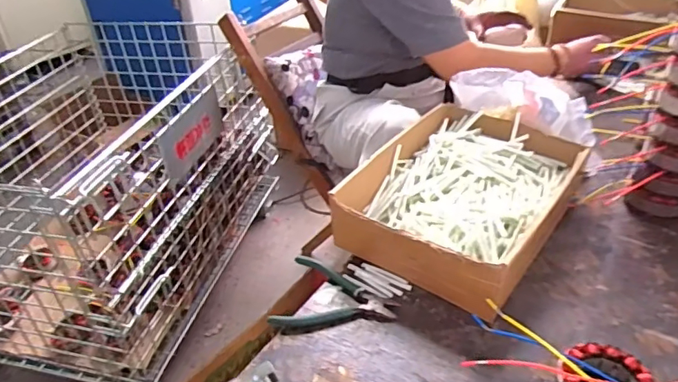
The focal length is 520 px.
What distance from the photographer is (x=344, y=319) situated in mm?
624

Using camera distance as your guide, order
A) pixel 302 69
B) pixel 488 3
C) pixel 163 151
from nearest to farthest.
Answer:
pixel 163 151
pixel 302 69
pixel 488 3

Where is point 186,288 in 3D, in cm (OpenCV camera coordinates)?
(-35.3, 22.6, 119.7)

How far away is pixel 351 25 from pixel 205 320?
82.1 centimetres

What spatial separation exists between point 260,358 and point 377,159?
319 mm

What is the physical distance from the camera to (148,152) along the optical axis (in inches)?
38.88

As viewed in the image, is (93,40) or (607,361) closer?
(607,361)

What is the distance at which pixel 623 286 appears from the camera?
646mm

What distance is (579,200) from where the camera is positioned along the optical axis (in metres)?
0.77

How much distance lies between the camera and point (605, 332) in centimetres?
59.3

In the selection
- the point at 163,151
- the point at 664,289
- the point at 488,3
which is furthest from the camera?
the point at 488,3

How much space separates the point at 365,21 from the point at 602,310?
71.4 cm

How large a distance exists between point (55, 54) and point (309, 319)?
1.27 metres

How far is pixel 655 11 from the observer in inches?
49.97

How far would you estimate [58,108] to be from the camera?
151.4 cm

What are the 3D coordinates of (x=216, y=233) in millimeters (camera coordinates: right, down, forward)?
(-308, 107, 1302)

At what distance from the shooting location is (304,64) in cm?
128.4

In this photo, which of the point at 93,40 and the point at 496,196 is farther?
the point at 93,40

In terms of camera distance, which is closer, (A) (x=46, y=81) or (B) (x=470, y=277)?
(B) (x=470, y=277)

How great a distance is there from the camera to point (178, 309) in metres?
1.17

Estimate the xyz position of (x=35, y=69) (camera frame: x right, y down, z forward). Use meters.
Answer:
(-0.844, -0.337, 1.423)

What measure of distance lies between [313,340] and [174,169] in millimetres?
608

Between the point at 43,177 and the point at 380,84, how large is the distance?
1.02m
